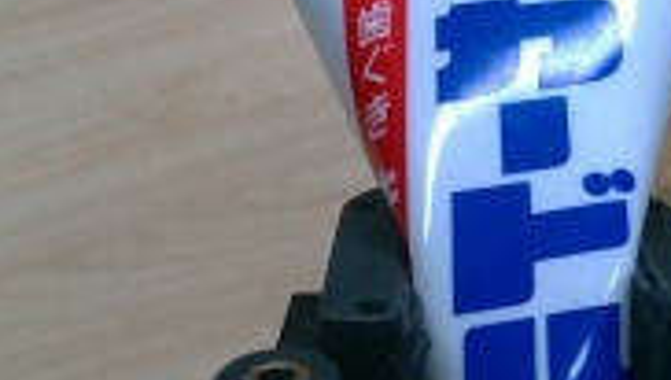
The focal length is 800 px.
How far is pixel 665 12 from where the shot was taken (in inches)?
3.28

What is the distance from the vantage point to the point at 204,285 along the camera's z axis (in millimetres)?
276

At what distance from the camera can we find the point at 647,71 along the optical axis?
0.083 meters

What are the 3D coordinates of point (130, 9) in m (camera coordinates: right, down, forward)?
(-0.090, -0.080, 0.367)

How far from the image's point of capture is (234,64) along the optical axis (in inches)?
13.51

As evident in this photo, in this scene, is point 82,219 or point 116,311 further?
point 82,219

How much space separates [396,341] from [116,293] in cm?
21.6

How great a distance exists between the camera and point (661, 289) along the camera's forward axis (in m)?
0.077

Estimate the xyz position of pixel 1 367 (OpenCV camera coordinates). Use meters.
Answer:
(-0.103, 0.056, 0.260)

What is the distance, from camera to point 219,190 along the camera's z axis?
0.302 meters

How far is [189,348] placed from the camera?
0.858 ft

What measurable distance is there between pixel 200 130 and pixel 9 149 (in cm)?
7.1

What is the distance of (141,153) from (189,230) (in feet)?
0.141

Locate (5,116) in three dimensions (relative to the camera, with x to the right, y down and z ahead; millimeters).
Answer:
(-128, -29, 328)

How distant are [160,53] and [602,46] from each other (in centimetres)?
28.7

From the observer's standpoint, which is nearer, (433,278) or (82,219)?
(433,278)

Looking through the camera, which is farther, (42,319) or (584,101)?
(42,319)

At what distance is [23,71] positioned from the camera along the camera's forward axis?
1.126 feet

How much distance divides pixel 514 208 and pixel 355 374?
0.024 meters

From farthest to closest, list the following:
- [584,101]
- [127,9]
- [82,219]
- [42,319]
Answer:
1. [127,9]
2. [82,219]
3. [42,319]
4. [584,101]

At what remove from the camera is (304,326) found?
0.283 feet

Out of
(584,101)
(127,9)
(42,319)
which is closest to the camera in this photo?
(584,101)

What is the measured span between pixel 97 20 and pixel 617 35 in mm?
314
